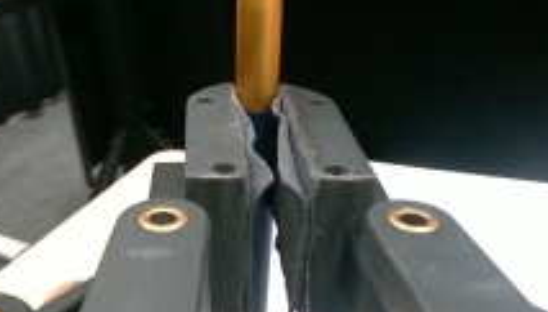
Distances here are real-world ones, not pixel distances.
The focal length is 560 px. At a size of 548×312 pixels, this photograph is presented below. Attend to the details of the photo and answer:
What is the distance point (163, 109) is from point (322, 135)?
1.285 m

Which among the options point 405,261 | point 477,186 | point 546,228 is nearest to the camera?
point 405,261

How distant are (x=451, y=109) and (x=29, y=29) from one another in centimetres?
218.4

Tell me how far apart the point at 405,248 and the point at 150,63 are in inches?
50.68

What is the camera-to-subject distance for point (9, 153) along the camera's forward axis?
7.252 feet

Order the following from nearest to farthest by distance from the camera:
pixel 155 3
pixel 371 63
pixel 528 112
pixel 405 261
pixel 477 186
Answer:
pixel 405 261
pixel 477 186
pixel 528 112
pixel 371 63
pixel 155 3

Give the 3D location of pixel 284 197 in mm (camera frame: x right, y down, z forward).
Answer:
(1, 7, 92)

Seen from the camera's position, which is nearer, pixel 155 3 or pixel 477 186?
pixel 477 186

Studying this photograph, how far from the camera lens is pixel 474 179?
521 mm

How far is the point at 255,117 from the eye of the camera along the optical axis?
0.106m

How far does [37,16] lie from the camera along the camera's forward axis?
8.202 feet

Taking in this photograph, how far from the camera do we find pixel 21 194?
1.890 meters

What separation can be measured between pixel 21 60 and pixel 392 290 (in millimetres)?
2689

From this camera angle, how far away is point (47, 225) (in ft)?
5.570

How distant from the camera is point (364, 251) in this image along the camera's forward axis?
3.13 inches

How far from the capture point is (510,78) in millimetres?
804

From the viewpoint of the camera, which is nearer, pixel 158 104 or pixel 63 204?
pixel 158 104

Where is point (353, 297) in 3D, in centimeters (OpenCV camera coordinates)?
(1.2, 2.2, 8.7)

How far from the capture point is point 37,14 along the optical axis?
98.36 inches

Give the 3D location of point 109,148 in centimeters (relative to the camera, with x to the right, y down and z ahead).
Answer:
(-44.5, -2.1, 146.8)

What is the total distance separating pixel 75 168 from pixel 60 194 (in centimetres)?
19.3

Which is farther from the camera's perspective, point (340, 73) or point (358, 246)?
point (340, 73)

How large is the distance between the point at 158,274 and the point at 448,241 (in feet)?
0.123
